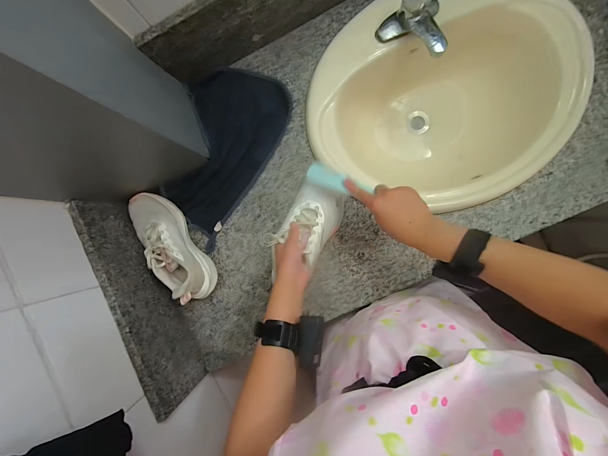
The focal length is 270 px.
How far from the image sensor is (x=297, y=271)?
0.45 meters

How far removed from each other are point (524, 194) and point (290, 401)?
0.55m

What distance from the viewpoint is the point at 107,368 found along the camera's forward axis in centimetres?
40.9

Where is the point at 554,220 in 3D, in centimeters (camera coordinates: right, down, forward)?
(47.3, -1.4, 50.4)

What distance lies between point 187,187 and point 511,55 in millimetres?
712

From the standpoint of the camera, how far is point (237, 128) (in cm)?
57.3

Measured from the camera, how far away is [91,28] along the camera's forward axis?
0.36 m

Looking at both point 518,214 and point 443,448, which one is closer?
point 443,448

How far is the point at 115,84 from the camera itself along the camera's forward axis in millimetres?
391

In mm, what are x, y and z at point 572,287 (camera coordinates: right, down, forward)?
(292, 65, 291)

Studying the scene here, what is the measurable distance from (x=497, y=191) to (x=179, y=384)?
706 millimetres

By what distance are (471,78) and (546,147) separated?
21.3cm

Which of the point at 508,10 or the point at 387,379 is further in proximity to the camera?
the point at 508,10

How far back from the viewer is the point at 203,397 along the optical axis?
558 mm

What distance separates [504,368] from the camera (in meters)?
0.25

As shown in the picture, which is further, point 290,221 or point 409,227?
point 290,221

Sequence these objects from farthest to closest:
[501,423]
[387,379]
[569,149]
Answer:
[569,149]
[387,379]
[501,423]

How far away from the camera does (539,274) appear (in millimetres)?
318

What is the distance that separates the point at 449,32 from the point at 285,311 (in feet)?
2.12

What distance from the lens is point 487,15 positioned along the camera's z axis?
0.51 metres

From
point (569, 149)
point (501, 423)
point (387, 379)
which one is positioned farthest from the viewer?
point (569, 149)

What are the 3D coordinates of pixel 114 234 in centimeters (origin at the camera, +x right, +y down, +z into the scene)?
(-37.2, 1.2, 52.3)

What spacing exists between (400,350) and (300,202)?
30.0 centimetres
